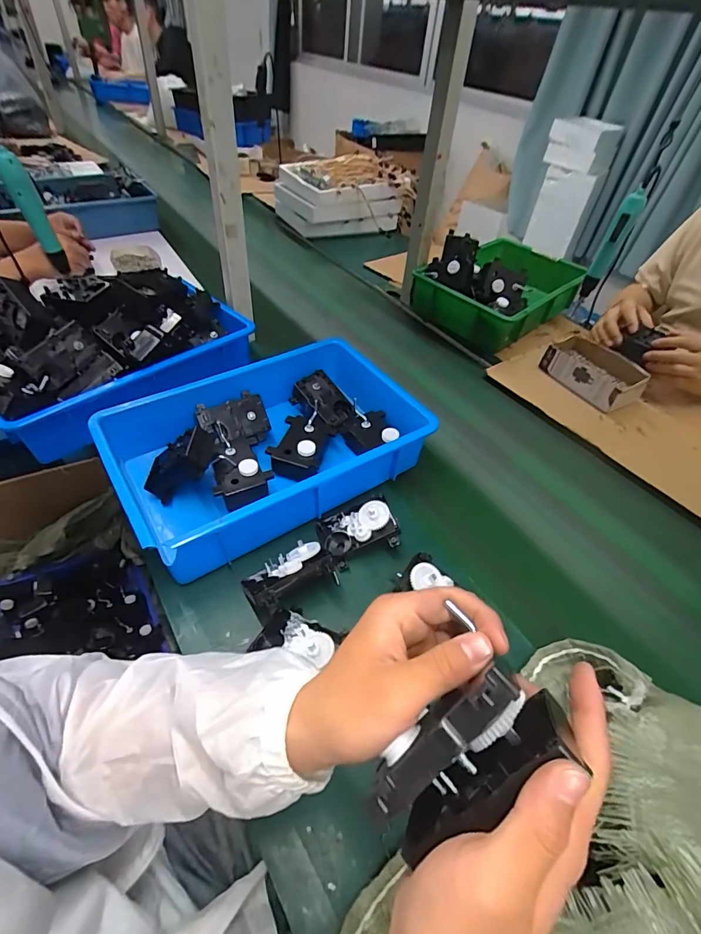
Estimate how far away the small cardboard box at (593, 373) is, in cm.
84.3
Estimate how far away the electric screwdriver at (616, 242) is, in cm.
84.3
